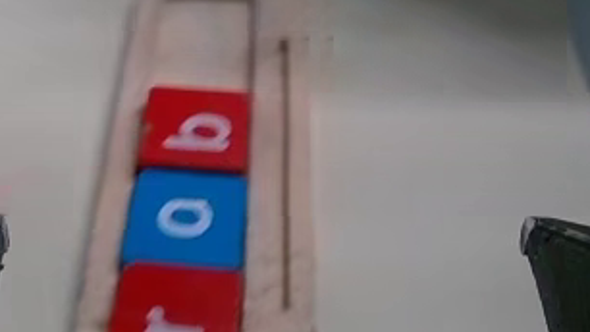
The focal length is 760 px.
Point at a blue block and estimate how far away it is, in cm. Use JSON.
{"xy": [186, 215], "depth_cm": 20.2}
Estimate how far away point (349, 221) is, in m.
0.211
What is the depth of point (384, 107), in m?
0.240
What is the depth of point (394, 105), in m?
0.241
